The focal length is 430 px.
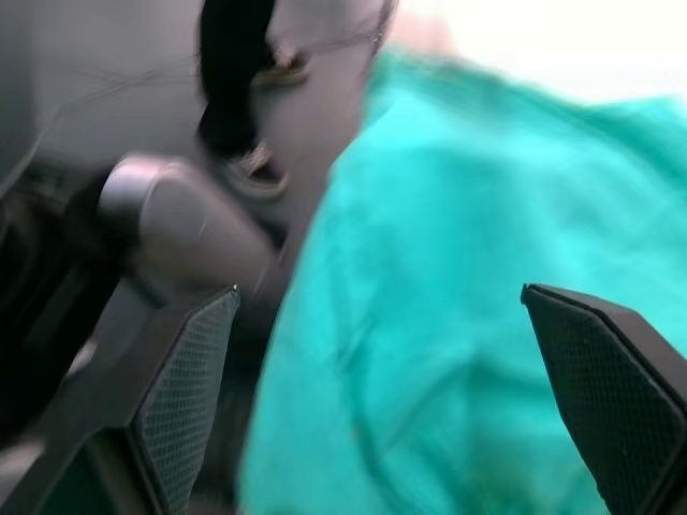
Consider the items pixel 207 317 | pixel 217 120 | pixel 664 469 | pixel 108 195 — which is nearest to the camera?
pixel 664 469

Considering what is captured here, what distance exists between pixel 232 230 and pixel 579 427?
348mm

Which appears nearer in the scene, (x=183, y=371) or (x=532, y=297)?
(x=183, y=371)

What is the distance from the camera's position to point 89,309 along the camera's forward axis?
309mm

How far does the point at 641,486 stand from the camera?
65 millimetres

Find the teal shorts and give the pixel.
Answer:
(483, 269)

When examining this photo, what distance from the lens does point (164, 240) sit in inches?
13.09

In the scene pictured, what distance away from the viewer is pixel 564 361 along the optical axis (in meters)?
0.09

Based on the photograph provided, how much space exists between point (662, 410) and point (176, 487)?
0.08m

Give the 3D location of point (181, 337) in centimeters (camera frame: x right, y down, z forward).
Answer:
(-2.7, 1.4, 7.4)

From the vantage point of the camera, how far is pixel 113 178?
32.0cm

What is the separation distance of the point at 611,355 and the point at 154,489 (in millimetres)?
78

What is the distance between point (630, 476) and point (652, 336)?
23mm

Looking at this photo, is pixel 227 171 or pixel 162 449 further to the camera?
pixel 227 171

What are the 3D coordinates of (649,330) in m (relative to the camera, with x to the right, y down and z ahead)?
(0.055, 0.013, 0.073)

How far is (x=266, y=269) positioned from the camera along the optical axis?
1.473 feet

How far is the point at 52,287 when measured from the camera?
27.8 centimetres

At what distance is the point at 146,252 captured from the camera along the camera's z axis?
0.33 m
